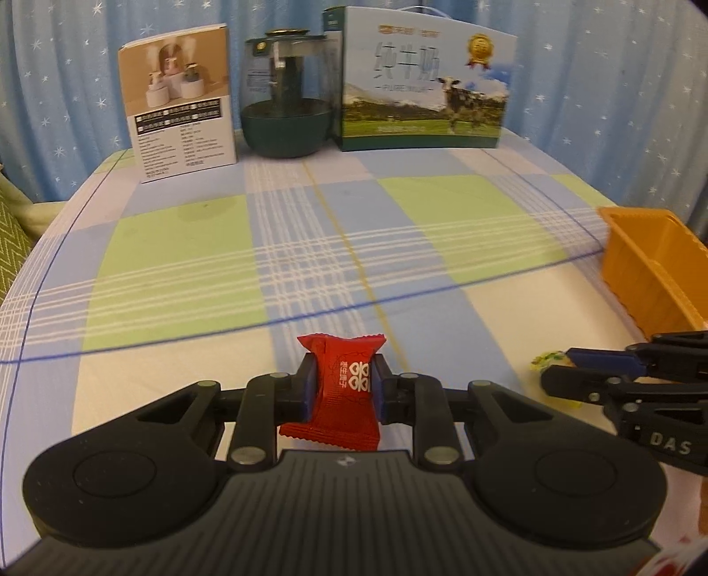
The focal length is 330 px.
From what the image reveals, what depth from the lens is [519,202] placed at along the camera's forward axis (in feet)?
1.160

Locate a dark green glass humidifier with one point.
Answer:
(287, 91)

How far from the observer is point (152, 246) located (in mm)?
267

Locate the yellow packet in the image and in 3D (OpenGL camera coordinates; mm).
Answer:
[548,357], at (124, -47, -172)

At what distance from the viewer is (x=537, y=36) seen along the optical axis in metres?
0.476

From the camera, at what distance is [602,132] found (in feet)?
1.946

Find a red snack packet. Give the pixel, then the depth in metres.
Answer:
(341, 390), 0.133 metres

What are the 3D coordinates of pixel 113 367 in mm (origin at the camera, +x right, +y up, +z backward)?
(-157, -59, -178)

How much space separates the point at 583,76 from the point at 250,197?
0.792 m

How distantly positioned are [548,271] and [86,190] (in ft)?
1.901

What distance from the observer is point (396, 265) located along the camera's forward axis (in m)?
0.262

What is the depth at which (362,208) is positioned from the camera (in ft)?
1.048

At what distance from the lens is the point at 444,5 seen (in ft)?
1.615

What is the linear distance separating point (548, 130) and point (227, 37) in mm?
723

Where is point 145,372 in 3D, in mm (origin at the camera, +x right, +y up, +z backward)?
(-129, -59, -180)

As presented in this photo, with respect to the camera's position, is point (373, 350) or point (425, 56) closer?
point (373, 350)

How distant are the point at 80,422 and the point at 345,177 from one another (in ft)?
1.134

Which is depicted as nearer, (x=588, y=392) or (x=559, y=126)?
(x=588, y=392)

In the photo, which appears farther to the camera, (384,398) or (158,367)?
(158,367)

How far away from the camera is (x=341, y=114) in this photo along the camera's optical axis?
39.1 cm

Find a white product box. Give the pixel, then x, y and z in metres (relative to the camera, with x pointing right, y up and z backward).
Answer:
(178,101), at (-0.196, 0.210, -0.310)
